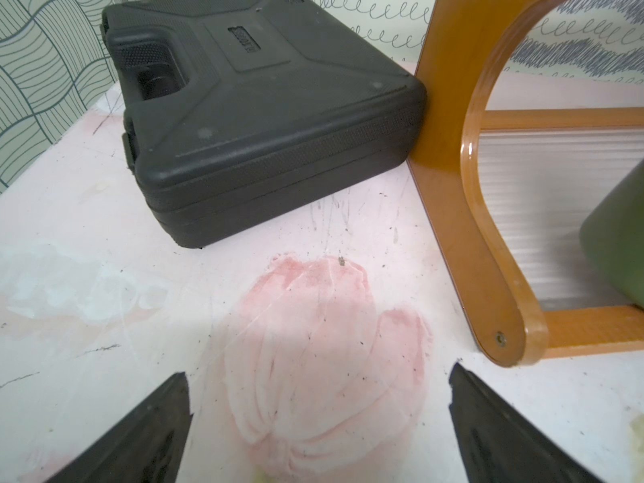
What distance is the spot at pixel (420,84) from the camera at? Give it in centimetres.
17.8
Need to know the nearer one: the spot at pixel (27,176) or the spot at pixel (29,260).
spot at pixel (29,260)
Is the separation between the spot at pixel (366,258) and the camera under 30 centimetres?
Yes.
At what distance from the camera does the spot at pixel (204,78) appear? Give it in centimetres.
16.9
